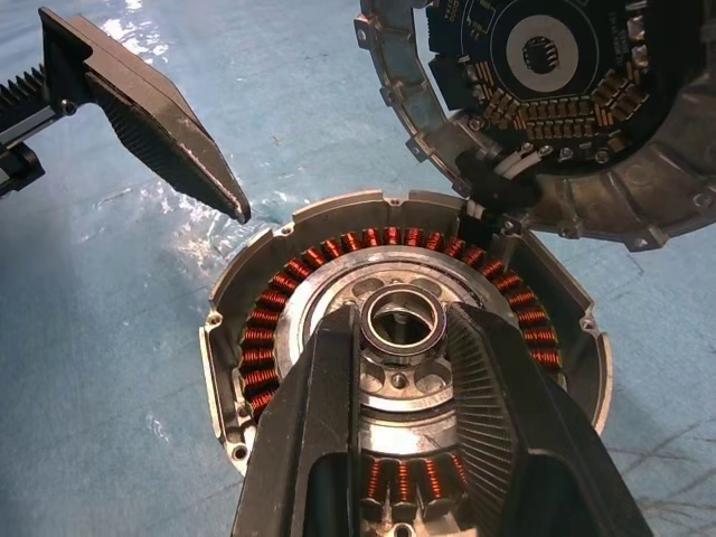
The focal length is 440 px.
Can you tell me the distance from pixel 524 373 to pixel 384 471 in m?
0.036

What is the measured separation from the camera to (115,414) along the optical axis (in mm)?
127

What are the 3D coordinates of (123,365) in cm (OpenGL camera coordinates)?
(-7.1, -3.0, -13.7)

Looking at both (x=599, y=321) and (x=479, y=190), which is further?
(x=599, y=321)

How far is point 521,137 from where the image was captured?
0.103 metres

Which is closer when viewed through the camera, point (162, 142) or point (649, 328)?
point (162, 142)

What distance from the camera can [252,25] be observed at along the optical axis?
0.930 ft

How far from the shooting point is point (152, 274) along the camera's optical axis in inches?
6.31

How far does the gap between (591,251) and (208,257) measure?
139mm

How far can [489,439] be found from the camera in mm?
70

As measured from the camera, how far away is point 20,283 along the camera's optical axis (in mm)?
159

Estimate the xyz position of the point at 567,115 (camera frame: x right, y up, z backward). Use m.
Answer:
(0.045, 0.032, -0.091)

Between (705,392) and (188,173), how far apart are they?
0.154 m

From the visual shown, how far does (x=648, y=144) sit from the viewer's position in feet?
0.269

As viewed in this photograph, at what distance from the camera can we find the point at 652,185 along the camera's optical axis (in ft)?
0.277

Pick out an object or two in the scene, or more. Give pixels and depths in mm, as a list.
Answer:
- open lid [559,101]: 90 mm

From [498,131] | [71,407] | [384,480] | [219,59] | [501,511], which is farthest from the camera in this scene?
[219,59]

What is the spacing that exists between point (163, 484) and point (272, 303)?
0.056 m
